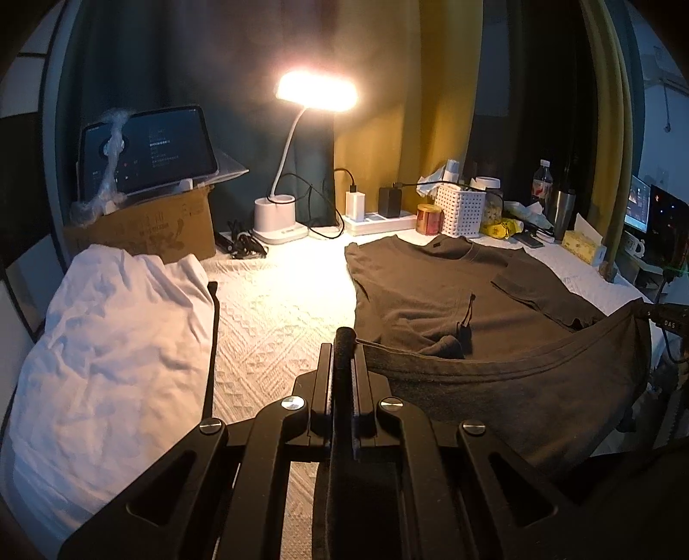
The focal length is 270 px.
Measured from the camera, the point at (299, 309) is 13 in away.
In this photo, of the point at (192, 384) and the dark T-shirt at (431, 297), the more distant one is the dark T-shirt at (431, 297).
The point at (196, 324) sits 10 in from the camera.
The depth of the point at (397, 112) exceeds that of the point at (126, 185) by 7 in.
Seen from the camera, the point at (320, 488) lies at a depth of 6 in.
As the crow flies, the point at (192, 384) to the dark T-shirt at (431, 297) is 12 in.
